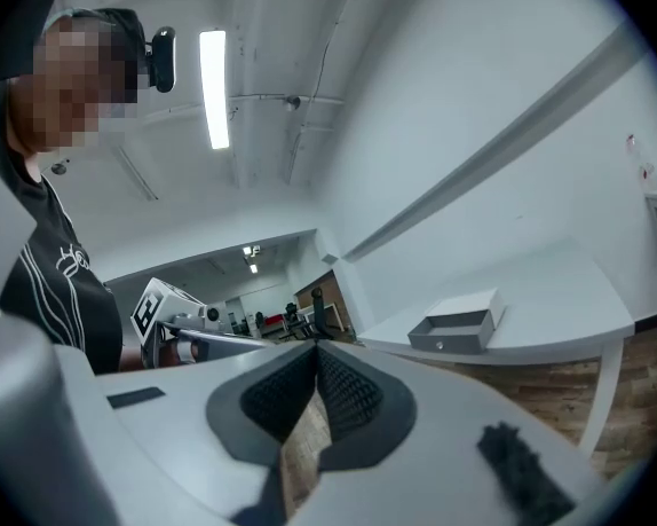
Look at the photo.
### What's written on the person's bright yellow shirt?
The shirt is black, not yellow, and the white lettering on it isn't clear enough to read.

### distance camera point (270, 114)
1.63 m

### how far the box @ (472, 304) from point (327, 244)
2.39 m

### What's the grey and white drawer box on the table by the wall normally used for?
It's normally used for storing small items.

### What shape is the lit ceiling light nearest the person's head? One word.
Rectangular

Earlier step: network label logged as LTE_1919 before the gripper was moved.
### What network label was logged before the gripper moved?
LTE_1919

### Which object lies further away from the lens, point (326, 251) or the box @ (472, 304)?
Point (326, 251)

